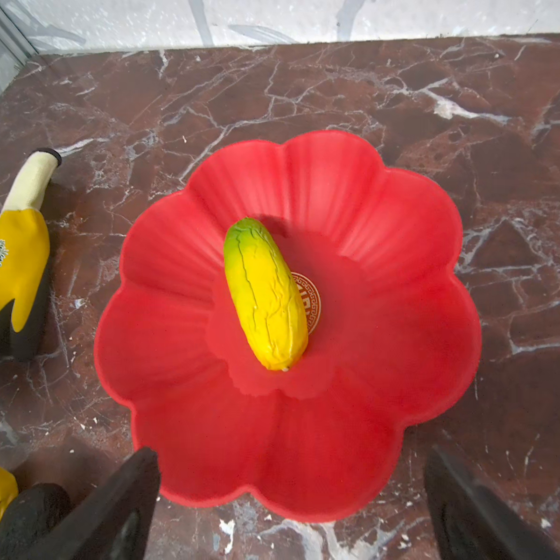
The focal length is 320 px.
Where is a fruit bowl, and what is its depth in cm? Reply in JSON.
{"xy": [295, 436], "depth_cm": 20.2}
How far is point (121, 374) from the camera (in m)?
0.214
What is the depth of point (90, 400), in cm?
26.2
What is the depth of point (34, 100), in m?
0.484
